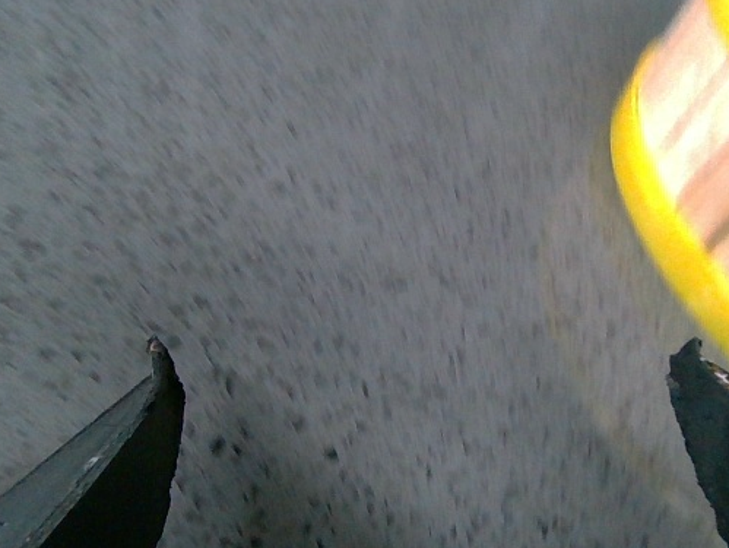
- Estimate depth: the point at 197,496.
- About 11.5 centimetres
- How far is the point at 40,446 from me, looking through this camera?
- About 11.3 centimetres
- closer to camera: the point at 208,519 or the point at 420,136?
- The point at 208,519
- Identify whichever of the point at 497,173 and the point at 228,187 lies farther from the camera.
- The point at 497,173
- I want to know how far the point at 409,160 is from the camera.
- About 18.4 centimetres
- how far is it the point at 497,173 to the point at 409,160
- About 3.0 centimetres
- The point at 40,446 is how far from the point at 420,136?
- About 13.8 centimetres
